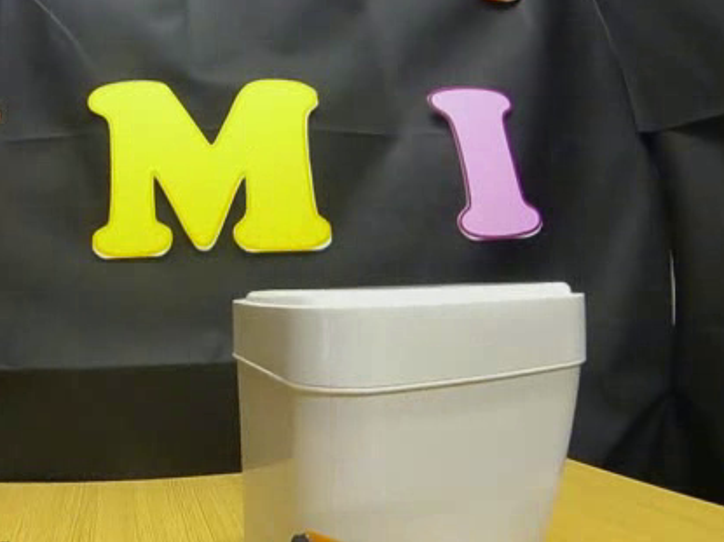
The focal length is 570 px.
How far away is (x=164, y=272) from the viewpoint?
64.7 centimetres

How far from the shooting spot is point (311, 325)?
237 mm

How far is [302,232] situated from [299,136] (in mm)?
151

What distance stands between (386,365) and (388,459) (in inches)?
2.02

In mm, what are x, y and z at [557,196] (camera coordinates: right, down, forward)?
(337, -142, 895)

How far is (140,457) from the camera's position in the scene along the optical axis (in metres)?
0.598

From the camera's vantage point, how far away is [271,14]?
2.475 feet

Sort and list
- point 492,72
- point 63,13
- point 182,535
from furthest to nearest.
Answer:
point 492,72
point 63,13
point 182,535

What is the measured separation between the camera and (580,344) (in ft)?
0.981

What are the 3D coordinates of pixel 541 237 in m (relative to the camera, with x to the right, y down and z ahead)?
(0.296, -0.063, 0.873)

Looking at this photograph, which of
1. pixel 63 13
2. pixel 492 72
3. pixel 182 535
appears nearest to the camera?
pixel 182 535

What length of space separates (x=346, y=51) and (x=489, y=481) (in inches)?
28.34

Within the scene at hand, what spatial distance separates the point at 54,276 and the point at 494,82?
0.760 metres

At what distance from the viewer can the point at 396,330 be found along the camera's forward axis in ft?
0.798

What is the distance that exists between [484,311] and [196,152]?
0.531 meters

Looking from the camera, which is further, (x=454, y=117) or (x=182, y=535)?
(x=454, y=117)

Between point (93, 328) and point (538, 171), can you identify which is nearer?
point (93, 328)

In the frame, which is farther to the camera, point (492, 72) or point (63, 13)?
point (492, 72)

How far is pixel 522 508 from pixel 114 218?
22.38 inches

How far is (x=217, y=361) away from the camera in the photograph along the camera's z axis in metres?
0.656

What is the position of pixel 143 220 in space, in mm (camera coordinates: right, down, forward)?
(-263, -74, 642)

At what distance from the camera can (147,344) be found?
624mm

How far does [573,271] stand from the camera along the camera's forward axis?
88.5 centimetres
